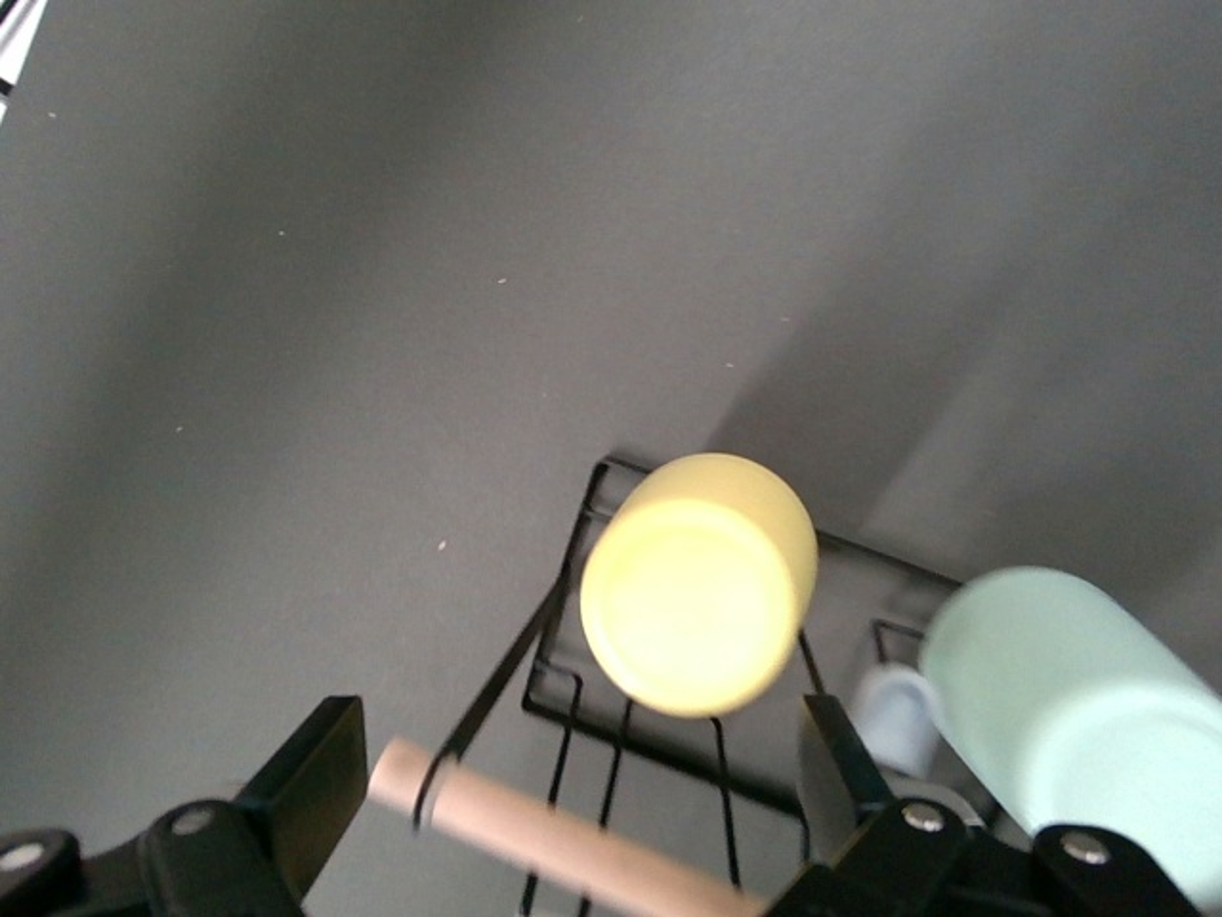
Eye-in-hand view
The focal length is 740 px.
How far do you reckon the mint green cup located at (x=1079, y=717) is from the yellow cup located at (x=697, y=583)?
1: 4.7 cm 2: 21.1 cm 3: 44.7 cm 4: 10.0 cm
4
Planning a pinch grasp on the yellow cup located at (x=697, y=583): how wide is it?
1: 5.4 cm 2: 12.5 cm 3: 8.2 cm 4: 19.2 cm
1
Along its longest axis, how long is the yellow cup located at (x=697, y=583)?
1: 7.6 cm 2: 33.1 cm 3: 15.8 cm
1
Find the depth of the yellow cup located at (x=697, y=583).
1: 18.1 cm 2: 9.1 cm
1
